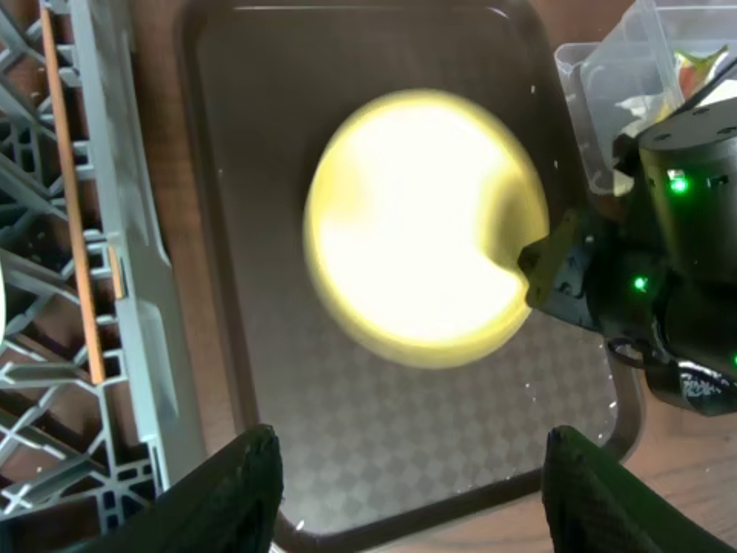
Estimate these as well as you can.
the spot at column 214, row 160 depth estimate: 35.3 centimeters.
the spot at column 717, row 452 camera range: 39.9 centimeters.
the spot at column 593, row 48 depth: 43.3 centimeters.
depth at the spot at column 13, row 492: 28.3 centimeters.
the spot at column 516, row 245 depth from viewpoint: 33.6 centimeters.
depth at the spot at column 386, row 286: 33.1 centimeters.
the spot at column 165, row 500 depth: 6.9 centimeters.
